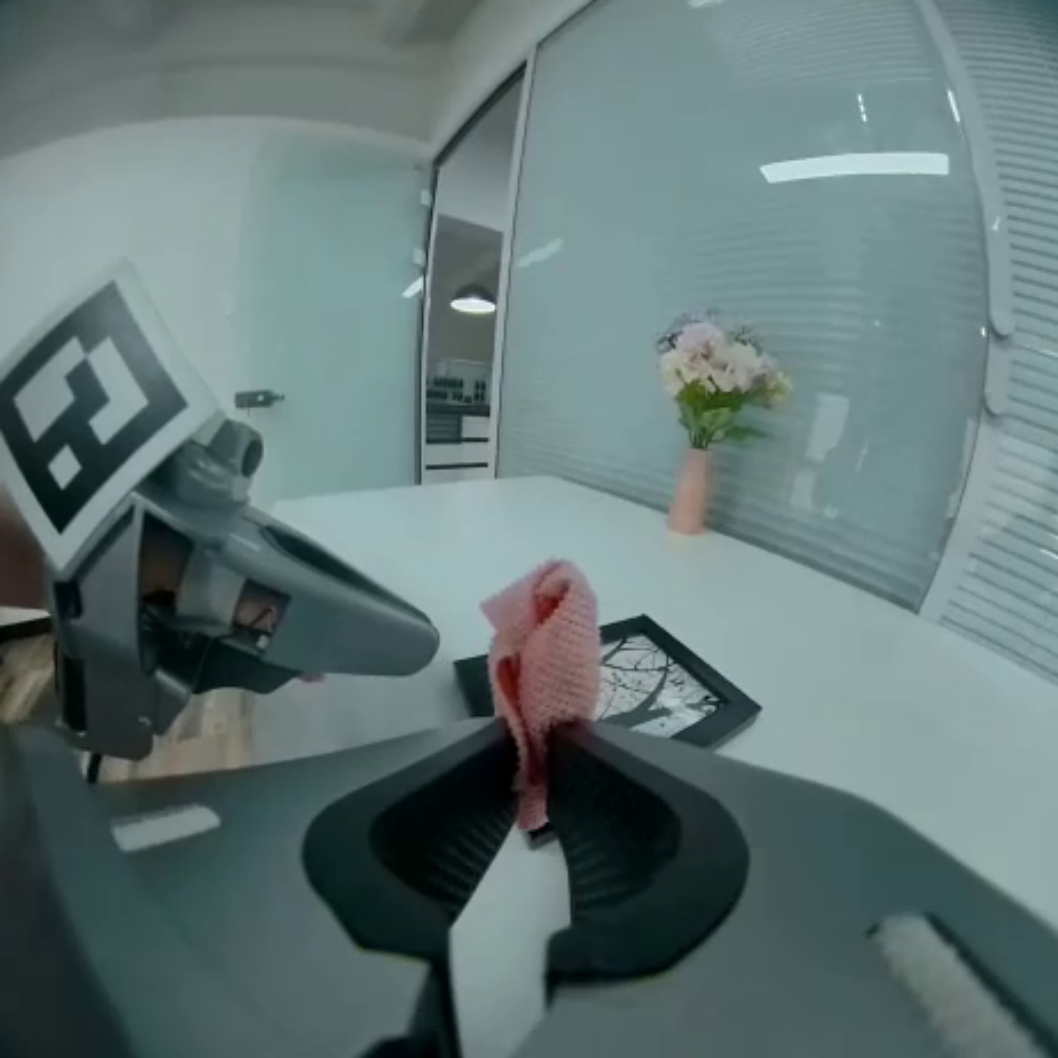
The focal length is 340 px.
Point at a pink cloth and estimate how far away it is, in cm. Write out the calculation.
Position in the image: (550, 656)
Opposite edges: (494, 701), (601, 688)
Size in the image = sqrt((601 - 494)**2 + (701 - 688)**2) = 108 px
Physical size ~ 3.4 cm
Depth = focal length * physical size / size in the image = 340 * 3.4 / 108 = 10.7 cm
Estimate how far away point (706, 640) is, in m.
0.25
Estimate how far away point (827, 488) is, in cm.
39.0
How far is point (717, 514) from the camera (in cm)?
53.7
